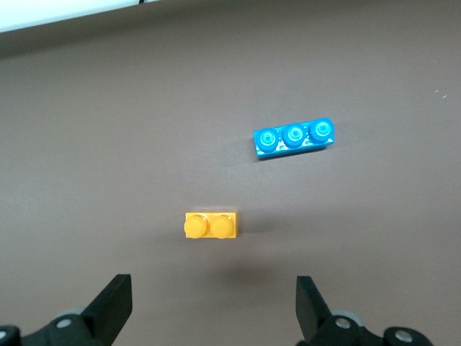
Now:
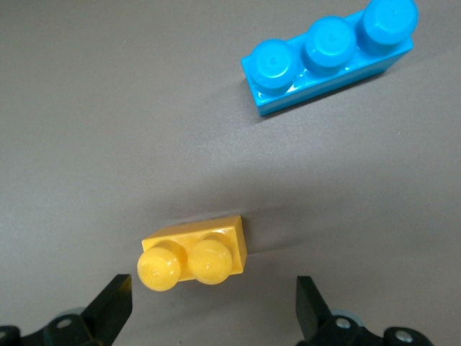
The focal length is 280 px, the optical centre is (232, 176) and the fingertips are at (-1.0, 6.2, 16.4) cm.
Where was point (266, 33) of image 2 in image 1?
[268, 117]
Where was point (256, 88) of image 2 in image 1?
[258, 147]
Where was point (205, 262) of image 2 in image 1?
[219, 227]
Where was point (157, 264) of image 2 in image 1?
[195, 224]
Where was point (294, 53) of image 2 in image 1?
[277, 136]
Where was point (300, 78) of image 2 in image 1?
[280, 146]
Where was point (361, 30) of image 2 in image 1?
[309, 131]
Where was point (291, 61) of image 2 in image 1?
[276, 139]
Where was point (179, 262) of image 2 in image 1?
[206, 225]
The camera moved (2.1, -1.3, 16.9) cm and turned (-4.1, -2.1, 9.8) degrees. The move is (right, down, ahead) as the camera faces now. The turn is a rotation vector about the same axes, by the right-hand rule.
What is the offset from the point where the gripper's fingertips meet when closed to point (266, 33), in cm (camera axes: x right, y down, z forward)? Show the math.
Match in image 1: (268, 117)
Lens distortion: small
With the camera's turn undone = (268, 117) rotated by (4.1, 2.1, -9.8) degrees = (267, 89)
Shift in y = 89 - 33 = 56 px
Pixels from centre = 89 - 176 = -87 px
Depth = (focal length * move down - pixels from centre * move ahead) / shift = (280 * (-1.3) - (-87) * 16.9) / 56 = (-364 - (-1470.3)) / 56 = 1106.3 / 56 = 19.8 cm
Right of the camera = (x - centre x) * depth / focal length = (266 - 232) * 19.8 / 280 = 2.4 cm
Down from the camera = (y - centre y) * depth / focal length = (33 - 176) * 19.8 / 280 = -10.1 cm
Offset = (right, down, depth) - fingertips = (2.4, -10.1, 19.8) - (-1.0, 6.2, 16.4) = (3.4, -16.3, 3.4) cm
Between the fingers? no
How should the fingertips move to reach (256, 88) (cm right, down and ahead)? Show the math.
Match in image 1: (258, 147)
Lens distortion: small
With the camera's turn undone = (258, 147) rotated by (4.1, 2.1, -9.8) degrees = (262, 122)
Shift in y = 122 - 88 = 34 px
Pixels from centre = 122 - 176 = -54 px
Depth = (focal length * move down - pixels from centre * move ahead) / shift = (280 * (-1.3) - (-54) * 16.9) / 34 = (-364 - (-912.6)) / 34 = 548.6 / 34 = 16.1 cm
Right of the camera = (x - centre x) * depth / focal length = (256 - 232) * 16.1 / 280 = 1.4 cm
Down from the camera = (y - centre y) * depth / focal length = (88 - 176) * 16.1 / 280 = -5.1 cm
Offset = (right, down, depth) - fingertips = (1.4, -5.1, 16.1) - (-1.0, 6.2, 16.4) = (2.4, -11.3, -0.3) cm
Between the fingers? no
